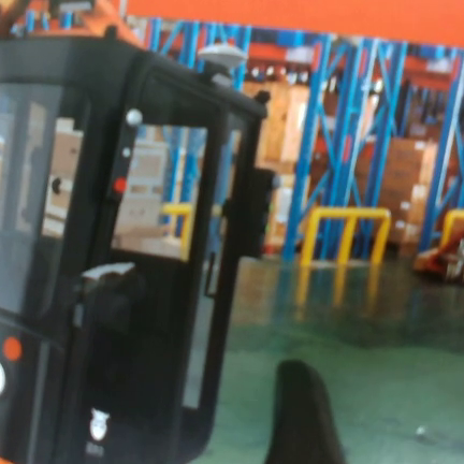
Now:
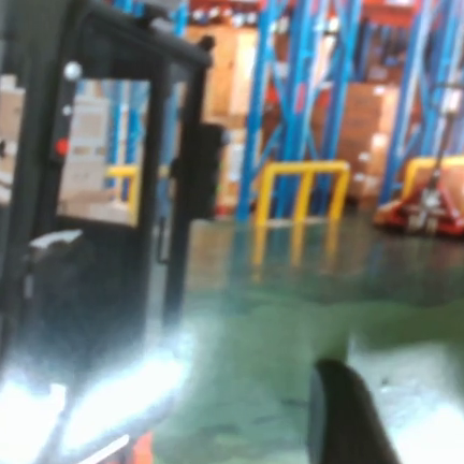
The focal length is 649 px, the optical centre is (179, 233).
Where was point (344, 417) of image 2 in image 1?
on the gripper
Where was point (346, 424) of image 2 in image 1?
on the gripper
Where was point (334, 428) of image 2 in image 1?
on the gripper
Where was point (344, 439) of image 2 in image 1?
on the gripper
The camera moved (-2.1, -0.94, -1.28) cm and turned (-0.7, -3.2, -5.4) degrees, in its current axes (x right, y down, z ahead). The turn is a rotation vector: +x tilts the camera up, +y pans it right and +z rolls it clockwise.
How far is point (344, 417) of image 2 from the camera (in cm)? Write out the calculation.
Same point in image 1: it moves with the camera, so can't triangulate
Estimated depth: about 9.3 cm
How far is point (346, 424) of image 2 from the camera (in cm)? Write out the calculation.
Same point in image 1: it moves with the camera, so can't triangulate
Estimated depth: about 9.1 cm
